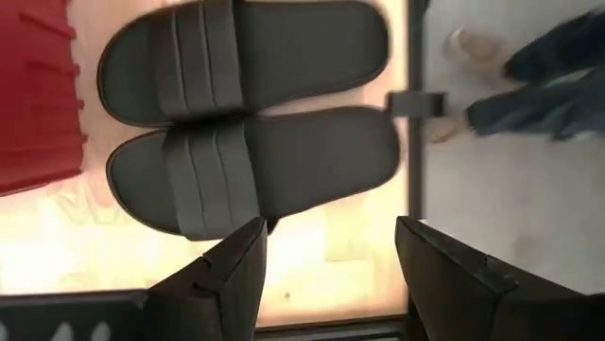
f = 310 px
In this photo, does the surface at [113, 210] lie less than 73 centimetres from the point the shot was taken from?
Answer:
yes
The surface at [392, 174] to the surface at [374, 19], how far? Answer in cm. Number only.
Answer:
14.9
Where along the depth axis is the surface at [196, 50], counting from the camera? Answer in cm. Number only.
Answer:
24.9
